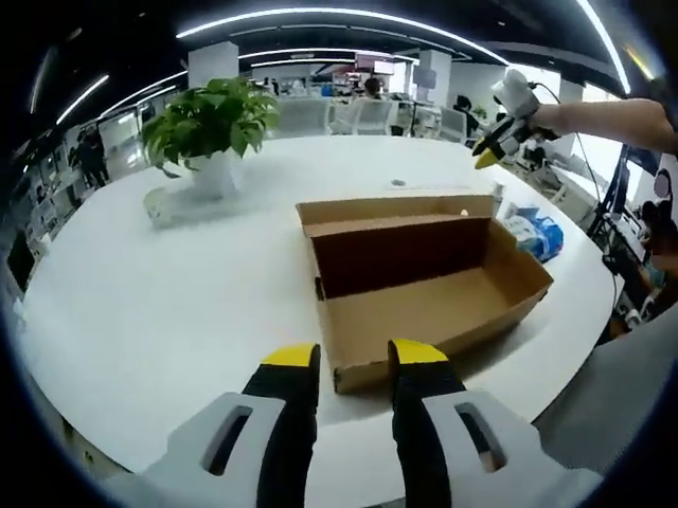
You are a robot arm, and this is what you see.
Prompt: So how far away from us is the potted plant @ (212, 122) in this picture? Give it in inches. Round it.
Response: Somewhere near 14 inches.

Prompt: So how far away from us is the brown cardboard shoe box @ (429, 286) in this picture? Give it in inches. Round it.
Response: Somewhere near 12 inches.

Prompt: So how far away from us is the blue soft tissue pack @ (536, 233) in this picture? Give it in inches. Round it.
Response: Somewhere near 13 inches.

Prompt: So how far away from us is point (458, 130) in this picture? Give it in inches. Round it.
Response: Somewhere near 94 inches.

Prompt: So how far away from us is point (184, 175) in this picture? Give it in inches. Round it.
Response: Somewhere near 26 inches.

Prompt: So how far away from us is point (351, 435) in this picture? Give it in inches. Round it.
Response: Somewhere near 6 inches.

